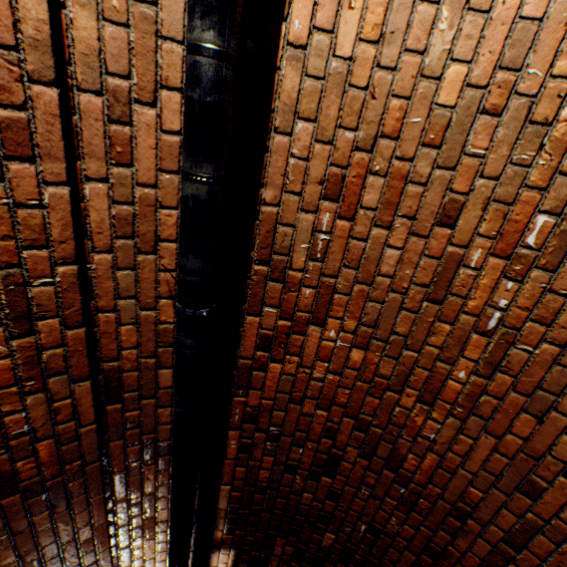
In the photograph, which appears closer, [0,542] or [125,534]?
[0,542]

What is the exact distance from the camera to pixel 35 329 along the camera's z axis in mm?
1362

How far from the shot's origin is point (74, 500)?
6.15 feet

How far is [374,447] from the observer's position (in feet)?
6.87

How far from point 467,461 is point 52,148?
8.30 feet

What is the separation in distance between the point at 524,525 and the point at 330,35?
2.65m

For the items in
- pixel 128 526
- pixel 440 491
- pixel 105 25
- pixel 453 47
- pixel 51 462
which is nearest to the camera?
pixel 105 25

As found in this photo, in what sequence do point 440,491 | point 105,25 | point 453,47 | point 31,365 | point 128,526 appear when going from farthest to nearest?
point 128,526 > point 440,491 > point 31,365 > point 453,47 > point 105,25

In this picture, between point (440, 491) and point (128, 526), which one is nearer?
point (440, 491)

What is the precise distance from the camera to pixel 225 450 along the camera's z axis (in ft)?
7.50

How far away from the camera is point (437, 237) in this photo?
60.4 inches

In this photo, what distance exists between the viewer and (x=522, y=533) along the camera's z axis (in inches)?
67.5

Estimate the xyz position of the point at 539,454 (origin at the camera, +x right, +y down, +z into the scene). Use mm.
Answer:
(1337, 896, 1588)

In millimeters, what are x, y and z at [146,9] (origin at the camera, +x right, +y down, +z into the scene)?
(-478, -961, 1181)

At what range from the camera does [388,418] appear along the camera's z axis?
1.98 metres

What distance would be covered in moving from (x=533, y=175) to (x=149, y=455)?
268cm

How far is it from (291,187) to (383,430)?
1.62 metres

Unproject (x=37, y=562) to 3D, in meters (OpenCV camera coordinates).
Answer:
(-1.50, 1.71, 1.91)

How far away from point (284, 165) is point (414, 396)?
1.49 m

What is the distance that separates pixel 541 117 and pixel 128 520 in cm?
348

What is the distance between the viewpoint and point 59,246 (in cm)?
129

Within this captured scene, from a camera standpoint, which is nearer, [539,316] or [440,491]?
[539,316]

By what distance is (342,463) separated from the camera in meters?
2.23
